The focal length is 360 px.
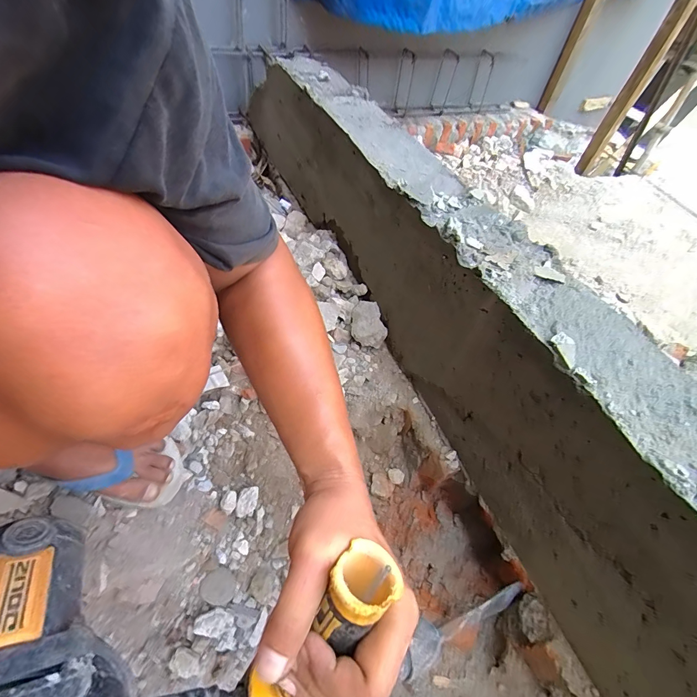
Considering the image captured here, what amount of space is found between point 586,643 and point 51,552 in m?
0.52

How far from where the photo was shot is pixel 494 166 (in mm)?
1457

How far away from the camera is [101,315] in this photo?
0.14 m

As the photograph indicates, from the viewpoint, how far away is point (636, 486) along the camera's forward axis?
295 millimetres

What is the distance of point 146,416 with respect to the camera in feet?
0.55

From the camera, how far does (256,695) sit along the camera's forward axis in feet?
0.71

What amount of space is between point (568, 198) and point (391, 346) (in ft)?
4.44

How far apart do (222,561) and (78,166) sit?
531 millimetres

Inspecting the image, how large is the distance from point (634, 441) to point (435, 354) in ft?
0.84

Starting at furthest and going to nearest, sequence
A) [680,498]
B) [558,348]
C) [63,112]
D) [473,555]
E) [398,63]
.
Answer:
1. [398,63]
2. [473,555]
3. [558,348]
4. [680,498]
5. [63,112]

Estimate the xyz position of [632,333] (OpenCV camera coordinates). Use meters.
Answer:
(0.300, -0.016, 0.377)

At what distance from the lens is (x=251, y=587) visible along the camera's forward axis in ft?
1.65

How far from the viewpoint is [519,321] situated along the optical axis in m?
0.37

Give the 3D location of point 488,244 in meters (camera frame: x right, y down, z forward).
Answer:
(0.181, -0.135, 0.463)

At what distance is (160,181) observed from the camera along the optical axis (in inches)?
6.22

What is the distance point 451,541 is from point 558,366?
0.35 m

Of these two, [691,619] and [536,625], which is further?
[536,625]

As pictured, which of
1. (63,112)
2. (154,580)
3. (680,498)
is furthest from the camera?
(154,580)

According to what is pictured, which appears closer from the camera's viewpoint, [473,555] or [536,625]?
[536,625]

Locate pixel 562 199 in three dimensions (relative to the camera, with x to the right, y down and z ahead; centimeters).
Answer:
(88.8, -61.9, 148.5)

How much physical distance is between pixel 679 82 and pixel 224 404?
97.69 inches

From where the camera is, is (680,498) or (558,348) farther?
(558,348)

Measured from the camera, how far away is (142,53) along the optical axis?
13.0 centimetres
